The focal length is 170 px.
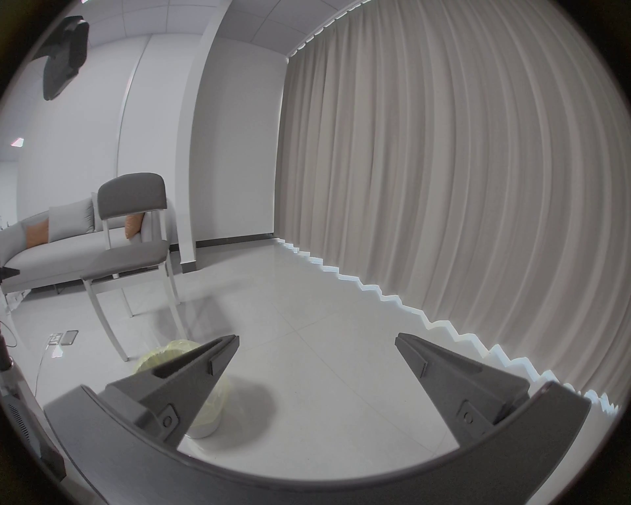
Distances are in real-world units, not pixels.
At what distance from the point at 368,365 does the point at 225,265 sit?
1462mm

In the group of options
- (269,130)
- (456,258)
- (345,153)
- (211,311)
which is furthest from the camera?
(269,130)

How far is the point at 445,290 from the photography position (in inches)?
31.41

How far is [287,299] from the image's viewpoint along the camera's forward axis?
3.650 feet

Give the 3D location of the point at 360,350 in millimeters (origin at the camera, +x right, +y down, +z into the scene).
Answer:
(217, 462, 730)

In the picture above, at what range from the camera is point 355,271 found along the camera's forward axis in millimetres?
1411

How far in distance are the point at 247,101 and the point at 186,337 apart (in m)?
2.621

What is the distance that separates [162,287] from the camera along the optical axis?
1034mm

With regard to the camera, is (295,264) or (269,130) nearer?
(295,264)

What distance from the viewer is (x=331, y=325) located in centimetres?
89.9

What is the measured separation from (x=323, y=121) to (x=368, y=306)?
5.496 feet

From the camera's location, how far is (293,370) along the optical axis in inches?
24.11

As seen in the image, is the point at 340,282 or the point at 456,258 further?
the point at 340,282

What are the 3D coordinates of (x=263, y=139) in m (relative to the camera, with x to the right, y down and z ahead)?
(-0.706, -1.544, 2.001)

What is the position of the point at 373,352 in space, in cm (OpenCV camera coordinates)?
(27.7, 47.0, 71.6)

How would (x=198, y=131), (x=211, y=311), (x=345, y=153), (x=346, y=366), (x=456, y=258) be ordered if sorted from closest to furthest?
(x=346, y=366) → (x=456, y=258) → (x=211, y=311) → (x=345, y=153) → (x=198, y=131)

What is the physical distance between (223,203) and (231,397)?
207.8 centimetres

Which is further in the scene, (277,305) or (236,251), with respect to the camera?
(236,251)

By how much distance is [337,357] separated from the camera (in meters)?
0.692

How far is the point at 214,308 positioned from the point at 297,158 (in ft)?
5.652

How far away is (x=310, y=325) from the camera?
884 mm

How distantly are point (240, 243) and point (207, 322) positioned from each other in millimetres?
1583

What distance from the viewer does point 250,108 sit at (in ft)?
5.711
